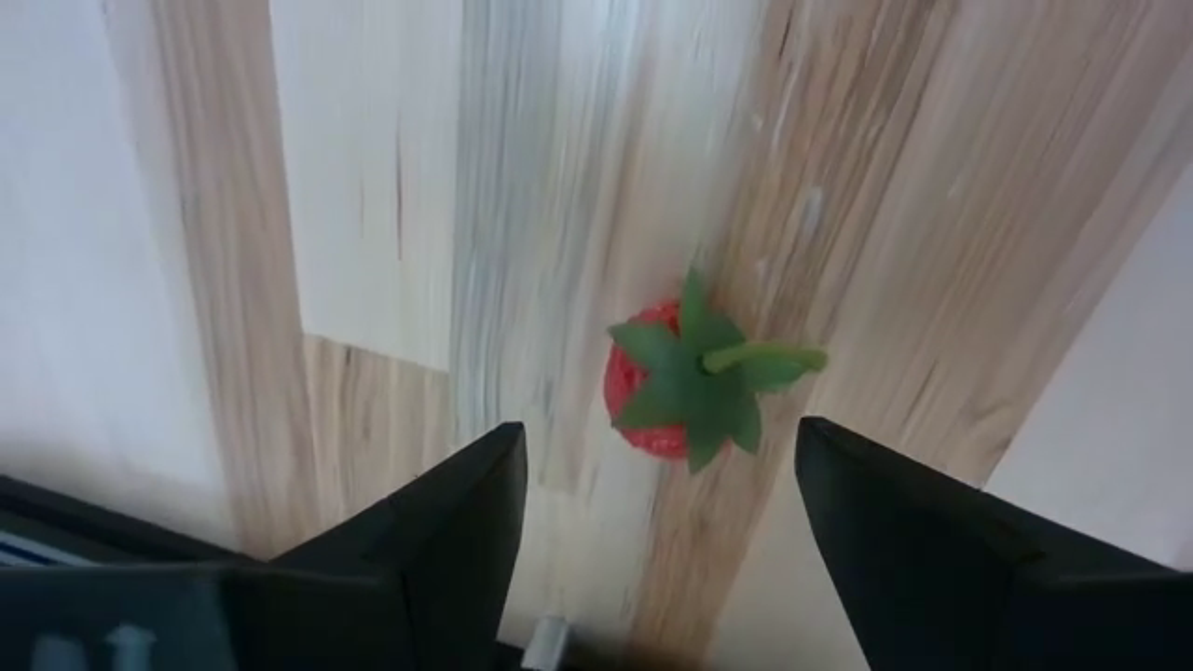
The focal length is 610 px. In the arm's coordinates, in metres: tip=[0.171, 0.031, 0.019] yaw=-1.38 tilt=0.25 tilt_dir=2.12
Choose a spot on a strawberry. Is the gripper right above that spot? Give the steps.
Strawberry: at (690, 375)
Spot straight below the gripper: (661, 435)
Gap right in the image ≈ 0.004 m
Gap up in the image ≈ 0.010 m
Image right, in the arm's axes = (cos(yaw), sin(yaw)) = (cos(-1.38), sin(-1.38)) = (0.190, -0.982)
Image up, in the arm's axes = (-sin(yaw), cos(yaw)) = (0.982, 0.190)
Move = gap right · image right + gap up · image up = 0.004 · (0.190, -0.982) + 0.010 · (0.982, 0.190) = (0.011, -0.002) m
Target = tip + move = (0.171, 0.031) + (0.011, -0.002) = (0.182, 0.029) m
Length of the move = √(0.011² + (-0.002)²) = 0.011 m
Lined up (within 0.02 m)? 0.011 < 0.02, so yes
